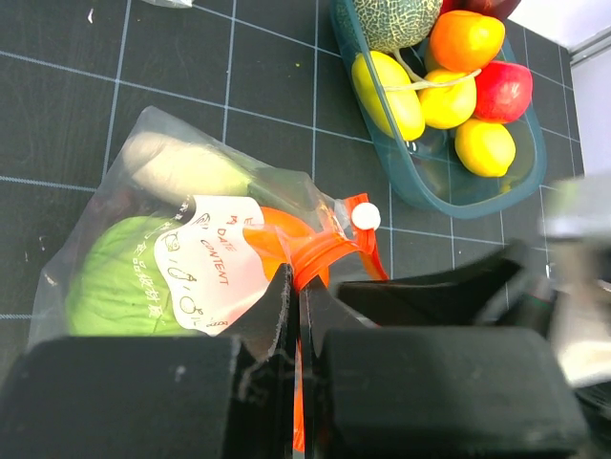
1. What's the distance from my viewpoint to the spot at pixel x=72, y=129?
about 32.5 cm
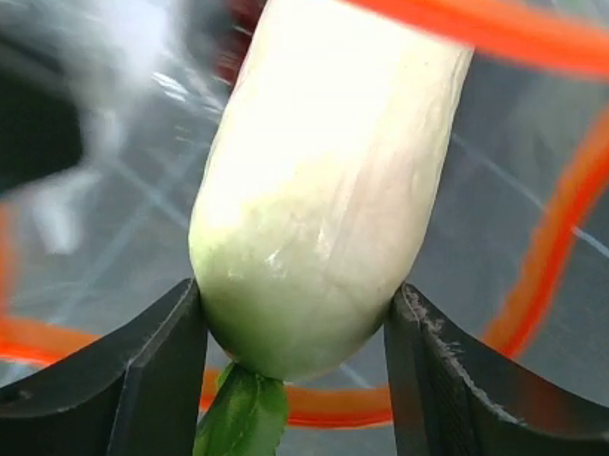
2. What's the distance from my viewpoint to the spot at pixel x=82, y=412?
about 6.4 cm
